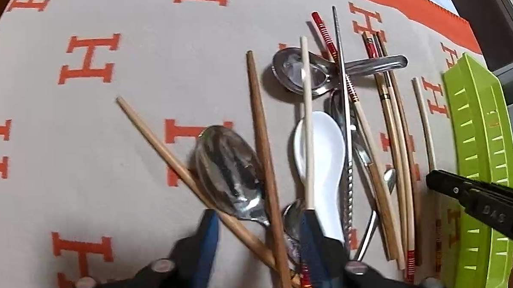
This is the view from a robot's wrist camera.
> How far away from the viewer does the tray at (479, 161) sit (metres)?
0.211
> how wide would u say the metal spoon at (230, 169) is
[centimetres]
3.8
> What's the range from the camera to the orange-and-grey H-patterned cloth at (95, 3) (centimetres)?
16.9
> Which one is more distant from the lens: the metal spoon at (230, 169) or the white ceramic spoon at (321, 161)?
white ceramic spoon
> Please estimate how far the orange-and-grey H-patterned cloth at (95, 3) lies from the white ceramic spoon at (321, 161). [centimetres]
23.1
